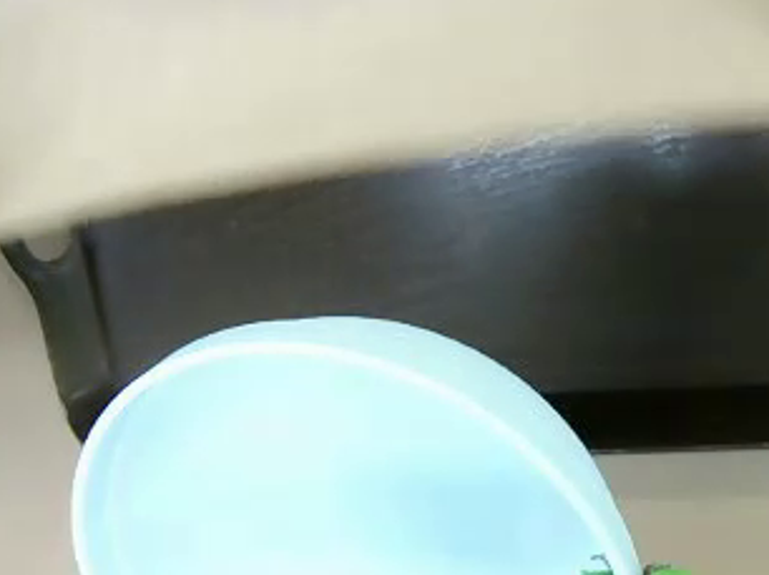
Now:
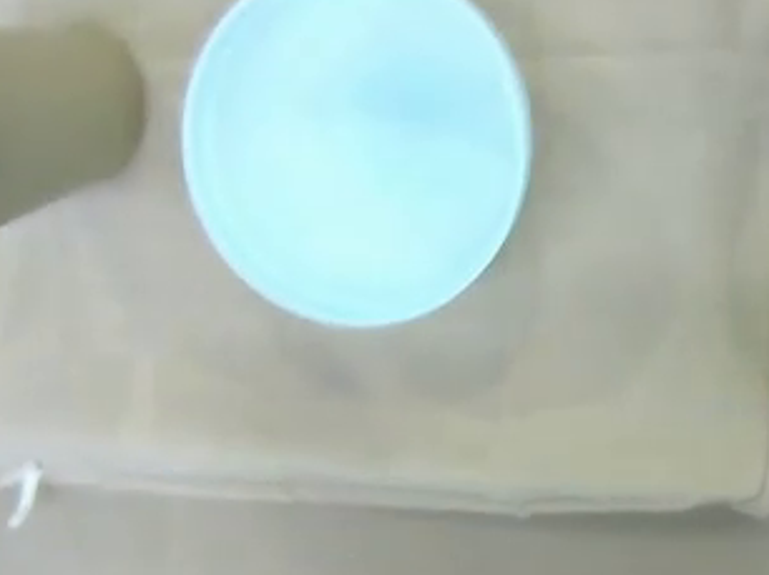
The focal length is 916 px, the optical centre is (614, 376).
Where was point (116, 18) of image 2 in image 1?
hidden
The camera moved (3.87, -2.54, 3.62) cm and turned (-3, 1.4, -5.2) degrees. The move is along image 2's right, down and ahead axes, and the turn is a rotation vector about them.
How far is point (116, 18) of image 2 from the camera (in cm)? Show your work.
In image 1: hidden, so can't triangulate
Depth ≈ 30.5 cm
